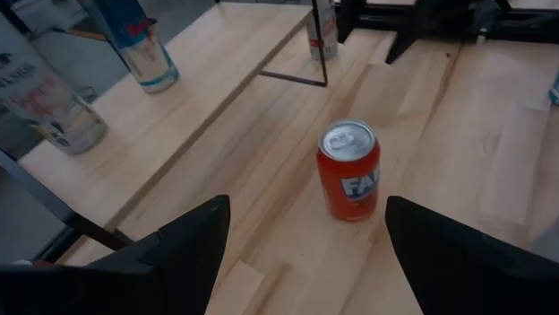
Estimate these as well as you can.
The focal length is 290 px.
Query: Check: the surface at <103, 48> nearer than 100cm to camera?
Result: nope
Query: Check: the surface at <511, 111> nearer than 30cm to camera?
Result: nope
Query: Check: the surface at <399, 152> nearer than 97cm to camera?
Result: yep
Query: Check: the surface at <172, 34> nearer than 400cm to camera?
Result: yep
